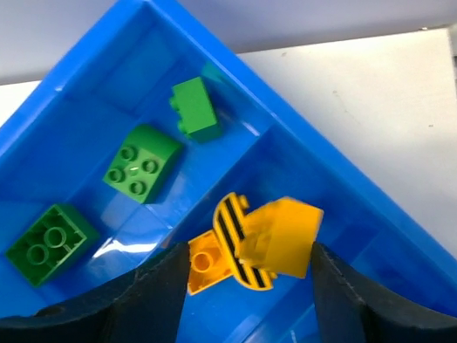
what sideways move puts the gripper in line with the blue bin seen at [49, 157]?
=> 4.4 inches left.
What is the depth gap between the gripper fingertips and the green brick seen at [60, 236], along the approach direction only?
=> Roughly 1.8 inches.
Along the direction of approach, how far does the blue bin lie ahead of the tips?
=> Roughly 2.4 inches.
